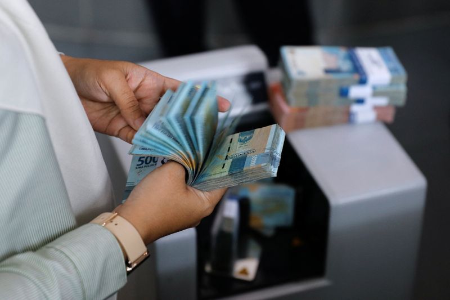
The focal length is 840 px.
### Where along the depth axis is the banknote bundle at pixel 202,142, counting from the camera? (Unit: centimetres)
83.6 cm

### Where along the depth axis is the gold wristwatch, counting from the camera? (Unit: centimetres)
78.4 cm

### Where along the depth axis is pixel 5,245, counting from the camera? (Unit: centimetres)
75.7 cm

